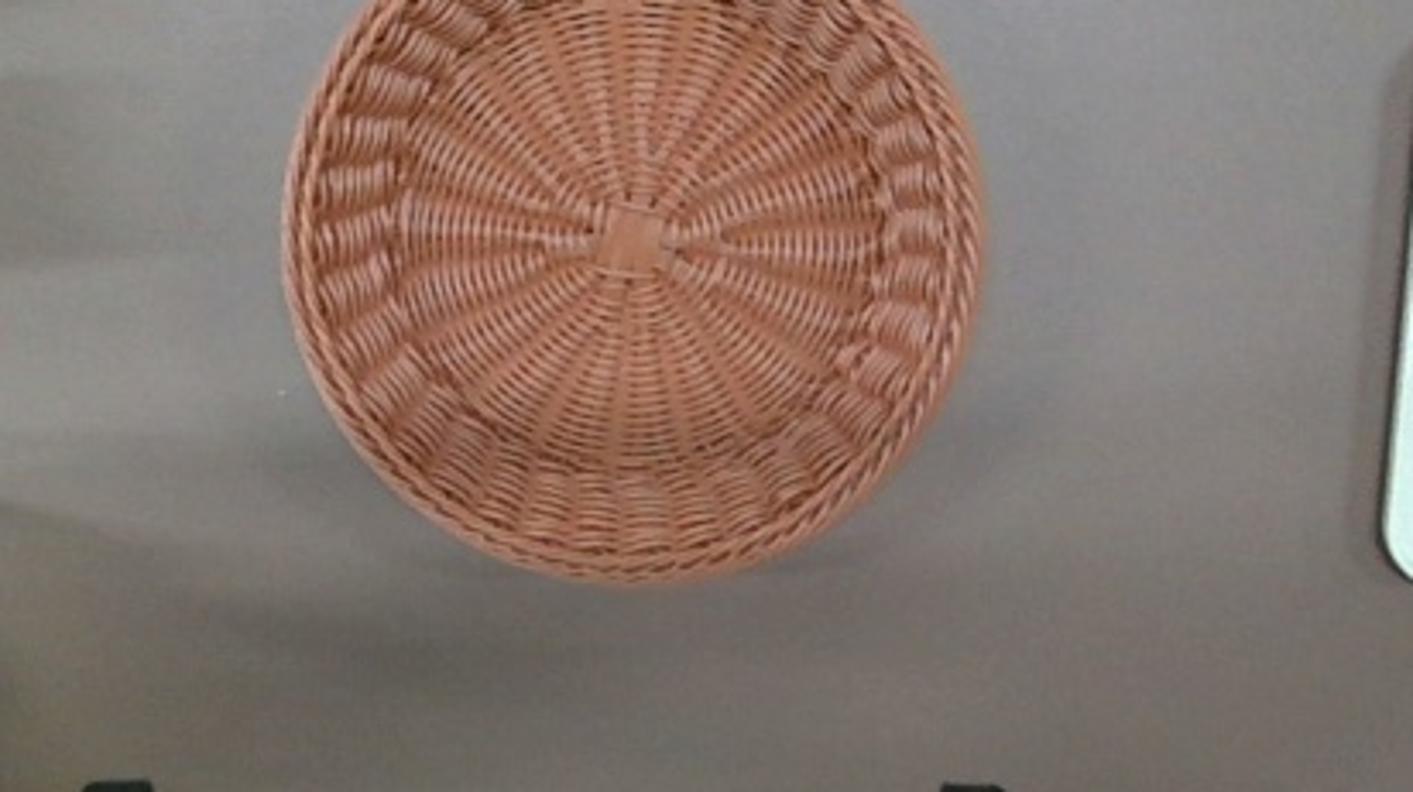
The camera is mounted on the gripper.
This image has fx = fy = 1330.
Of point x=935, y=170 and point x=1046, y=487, point x=1046, y=487 is lower.
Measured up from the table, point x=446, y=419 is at 21 millimetres.
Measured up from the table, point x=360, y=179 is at 27 millimetres.
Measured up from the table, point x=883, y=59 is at 46 millimetres.
